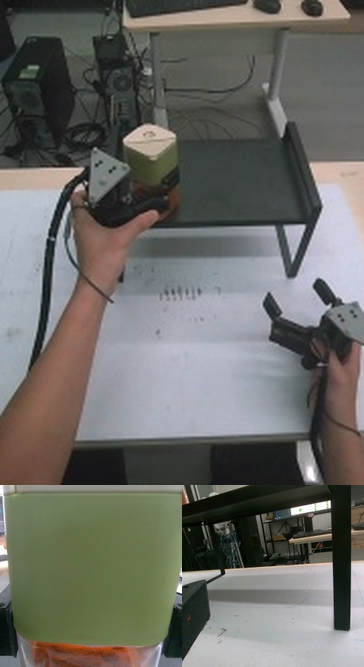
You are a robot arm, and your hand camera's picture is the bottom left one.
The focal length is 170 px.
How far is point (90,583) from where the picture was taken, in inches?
2.1
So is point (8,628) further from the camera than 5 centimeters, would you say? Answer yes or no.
yes
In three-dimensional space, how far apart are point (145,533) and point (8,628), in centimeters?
6.7
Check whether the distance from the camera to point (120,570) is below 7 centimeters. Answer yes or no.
yes
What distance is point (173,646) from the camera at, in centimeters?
8.5
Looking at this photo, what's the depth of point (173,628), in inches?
3.2
